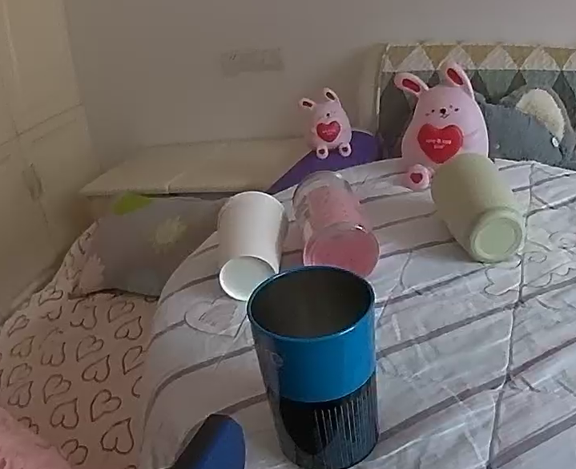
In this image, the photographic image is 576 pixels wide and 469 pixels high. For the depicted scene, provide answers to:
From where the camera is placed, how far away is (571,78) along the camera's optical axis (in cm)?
107.6

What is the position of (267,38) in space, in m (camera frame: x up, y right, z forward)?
(0.671, -0.096, 1.622)

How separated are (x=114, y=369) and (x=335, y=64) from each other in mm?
1124

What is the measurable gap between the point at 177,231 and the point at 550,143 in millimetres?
987

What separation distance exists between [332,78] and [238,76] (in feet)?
1.205

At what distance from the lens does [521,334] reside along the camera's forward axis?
13.38 inches

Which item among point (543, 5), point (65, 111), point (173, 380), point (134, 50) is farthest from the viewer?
point (65, 111)

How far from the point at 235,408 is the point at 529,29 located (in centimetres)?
134.0

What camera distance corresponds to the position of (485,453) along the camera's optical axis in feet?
0.842

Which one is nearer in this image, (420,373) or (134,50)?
(420,373)

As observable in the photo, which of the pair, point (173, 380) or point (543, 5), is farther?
point (543, 5)

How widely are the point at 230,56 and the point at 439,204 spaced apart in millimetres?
1427

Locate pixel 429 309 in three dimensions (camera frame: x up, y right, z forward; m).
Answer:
(-0.062, 0.117, 0.396)

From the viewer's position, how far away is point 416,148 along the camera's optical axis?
624mm

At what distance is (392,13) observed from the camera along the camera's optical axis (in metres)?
1.391

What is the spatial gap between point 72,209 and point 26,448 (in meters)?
1.626

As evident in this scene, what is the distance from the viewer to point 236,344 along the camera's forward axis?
0.405 m

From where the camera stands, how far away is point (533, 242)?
454 millimetres

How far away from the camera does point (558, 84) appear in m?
1.087

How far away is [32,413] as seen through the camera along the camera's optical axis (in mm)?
1034

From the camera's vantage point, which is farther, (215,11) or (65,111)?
(65,111)

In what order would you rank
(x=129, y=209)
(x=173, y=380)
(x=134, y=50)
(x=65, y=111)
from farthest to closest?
(x=65, y=111)
(x=134, y=50)
(x=129, y=209)
(x=173, y=380)

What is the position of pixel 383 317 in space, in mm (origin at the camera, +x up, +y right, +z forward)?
(-68, 78, 400)
